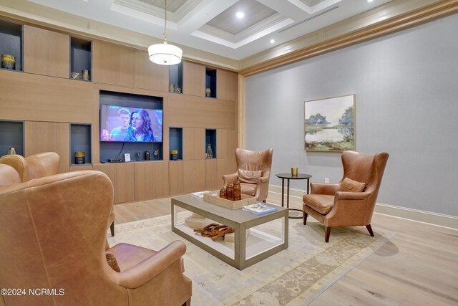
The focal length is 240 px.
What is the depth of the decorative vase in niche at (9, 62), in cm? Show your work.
Opposite edges: (8, 54), (8, 69)
Physical size ≈ 22.9 cm
Size in pixels = 69 - 54 = 15 px
Distance from the camera = focal length · physical size / size in pixels = 240 · 22.9 / 15 = 366.4 cm
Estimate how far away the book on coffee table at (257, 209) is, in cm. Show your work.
Opposite edges: (242, 208), (277, 208)
Physical size ≈ 38.1 cm
Size in pixels = 277 - 242 = 35 px
Distance from the camera = focal length · physical size / size in pixels = 240 · 38.1 / 35 = 261.3 cm
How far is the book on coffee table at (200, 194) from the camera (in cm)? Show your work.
Opposite edges: (190, 194), (210, 191)
Physical size ≈ 26.6 cm
Size in pixels = √((210 - 190)² + (194 - 191)²) = 20 px
Distance from the camera = focal length · physical size / size in pixels = 240 · 26.6 / 20 = 319.2 cm
